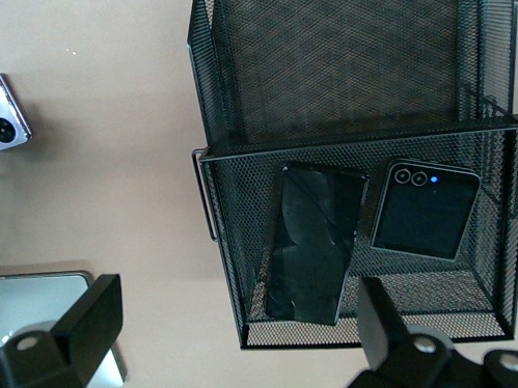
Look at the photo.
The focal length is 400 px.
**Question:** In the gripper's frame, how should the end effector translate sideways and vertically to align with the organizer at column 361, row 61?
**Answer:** 110 mm right, 112 mm up.

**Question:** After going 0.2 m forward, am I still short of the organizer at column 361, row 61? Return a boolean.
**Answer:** True

